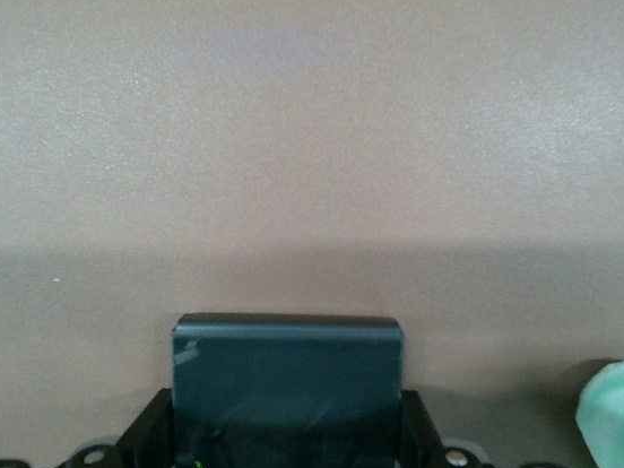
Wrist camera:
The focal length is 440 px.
From the spot at pixel (568, 48) to the phone at (288, 382) it is 14 centimeters.
The picture puts the phone at (288, 382) at a depth of 13 centimeters.
The spot at pixel (361, 251) has a depth from the camera of 15 centimeters.
The distance between the lens and the spot at pixel (258, 461) is 14 centimeters.
The scene depth at the spot at pixel (568, 48) is 14 centimeters.
The distance of the spot at pixel (258, 461) from the spot at pixel (442, 373) is about 7 centimeters.
From where the picture was taken, the spot at pixel (568, 221) is about 15 centimeters away.
